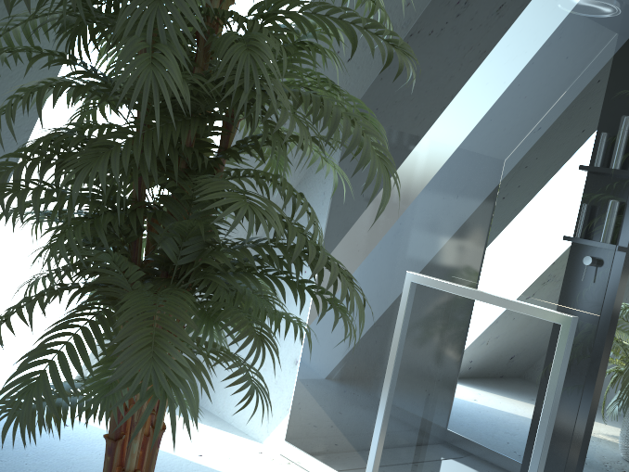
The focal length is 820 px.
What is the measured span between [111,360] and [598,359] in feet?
7.48

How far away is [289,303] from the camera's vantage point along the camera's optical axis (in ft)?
10.9

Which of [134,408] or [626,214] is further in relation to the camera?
[626,214]

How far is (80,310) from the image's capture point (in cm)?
169

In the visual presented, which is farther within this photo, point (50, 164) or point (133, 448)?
point (133, 448)

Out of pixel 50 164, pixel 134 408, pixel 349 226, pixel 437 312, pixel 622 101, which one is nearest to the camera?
pixel 134 408

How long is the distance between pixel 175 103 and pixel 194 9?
281 mm

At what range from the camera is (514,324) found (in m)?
2.49

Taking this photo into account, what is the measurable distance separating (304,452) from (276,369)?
0.36 m

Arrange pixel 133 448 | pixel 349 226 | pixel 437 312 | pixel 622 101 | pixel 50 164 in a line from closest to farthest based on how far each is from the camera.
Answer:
pixel 50 164 < pixel 133 448 < pixel 622 101 < pixel 437 312 < pixel 349 226

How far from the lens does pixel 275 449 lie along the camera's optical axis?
10.8 feet

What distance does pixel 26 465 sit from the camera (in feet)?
8.77

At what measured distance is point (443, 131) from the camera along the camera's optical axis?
9.19ft

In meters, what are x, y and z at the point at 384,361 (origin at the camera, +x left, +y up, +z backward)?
(-0.25, -0.44, -2.89)

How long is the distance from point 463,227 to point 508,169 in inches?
9.6

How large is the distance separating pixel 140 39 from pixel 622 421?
262 cm

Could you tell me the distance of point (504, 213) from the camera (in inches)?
101

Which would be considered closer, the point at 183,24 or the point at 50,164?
the point at 183,24

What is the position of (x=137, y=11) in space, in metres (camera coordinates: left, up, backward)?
(0.30, 0.38, -1.42)

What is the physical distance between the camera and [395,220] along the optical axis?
2.92 metres

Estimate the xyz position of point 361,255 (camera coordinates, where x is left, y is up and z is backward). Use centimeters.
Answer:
(-17, -7, -304)

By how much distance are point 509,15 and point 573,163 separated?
0.56 m

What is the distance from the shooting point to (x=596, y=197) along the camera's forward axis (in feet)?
7.67
